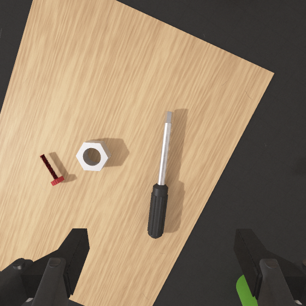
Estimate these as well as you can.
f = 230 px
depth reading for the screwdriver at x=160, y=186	213 millimeters
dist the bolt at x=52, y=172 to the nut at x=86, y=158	36 millimeters
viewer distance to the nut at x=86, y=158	217 millimeters
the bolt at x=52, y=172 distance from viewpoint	222 millimeters
